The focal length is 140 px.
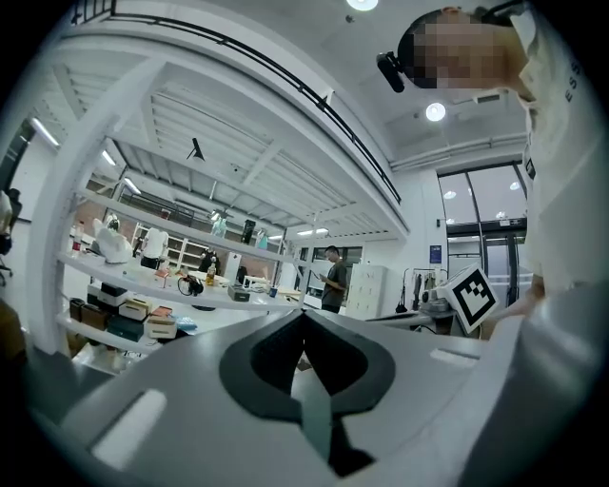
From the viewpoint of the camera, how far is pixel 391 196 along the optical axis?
8.165ft

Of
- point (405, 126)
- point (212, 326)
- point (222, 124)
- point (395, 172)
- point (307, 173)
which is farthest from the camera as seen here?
point (395, 172)

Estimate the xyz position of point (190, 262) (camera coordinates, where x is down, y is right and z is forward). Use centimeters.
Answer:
(76.0, -431.3, 456.8)

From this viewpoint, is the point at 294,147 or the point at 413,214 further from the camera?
the point at 413,214

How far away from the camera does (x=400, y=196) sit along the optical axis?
12.817ft

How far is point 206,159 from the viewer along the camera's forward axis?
208.6 centimetres

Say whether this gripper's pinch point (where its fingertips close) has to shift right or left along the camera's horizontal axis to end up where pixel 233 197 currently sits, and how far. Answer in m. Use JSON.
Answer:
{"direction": "left", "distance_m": 0.664}

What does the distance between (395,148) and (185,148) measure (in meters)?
5.63

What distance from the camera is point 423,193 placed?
336.8 cm

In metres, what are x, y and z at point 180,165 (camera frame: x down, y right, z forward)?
(-0.548, -0.896, 0.766)

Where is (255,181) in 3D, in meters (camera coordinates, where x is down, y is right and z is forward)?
(-1.229, -0.998, 2.686)

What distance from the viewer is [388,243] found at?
3860 mm

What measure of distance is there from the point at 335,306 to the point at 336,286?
0.879 ft

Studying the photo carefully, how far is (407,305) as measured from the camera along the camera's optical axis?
288.1 centimetres

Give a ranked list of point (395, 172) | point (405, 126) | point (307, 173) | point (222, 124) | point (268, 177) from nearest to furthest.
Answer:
point (222, 124) < point (307, 173) < point (268, 177) < point (405, 126) < point (395, 172)

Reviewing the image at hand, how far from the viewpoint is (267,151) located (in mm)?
1782

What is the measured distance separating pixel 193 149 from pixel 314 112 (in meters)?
1.33

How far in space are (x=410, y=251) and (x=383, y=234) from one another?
2.993 feet

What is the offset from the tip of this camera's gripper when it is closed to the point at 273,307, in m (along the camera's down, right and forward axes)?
(0.483, -0.264, 0.986)

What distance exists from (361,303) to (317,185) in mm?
3177

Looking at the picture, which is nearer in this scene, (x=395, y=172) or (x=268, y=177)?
(x=268, y=177)

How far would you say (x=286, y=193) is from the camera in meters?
3.00

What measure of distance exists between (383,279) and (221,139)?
176.22 inches

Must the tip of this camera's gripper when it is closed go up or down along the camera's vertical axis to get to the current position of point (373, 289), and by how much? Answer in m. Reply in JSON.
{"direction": "down", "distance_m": 1.194}

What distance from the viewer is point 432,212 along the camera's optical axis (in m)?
3.11

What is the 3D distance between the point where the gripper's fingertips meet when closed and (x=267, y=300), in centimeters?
125.3

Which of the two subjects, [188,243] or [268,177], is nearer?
[268,177]
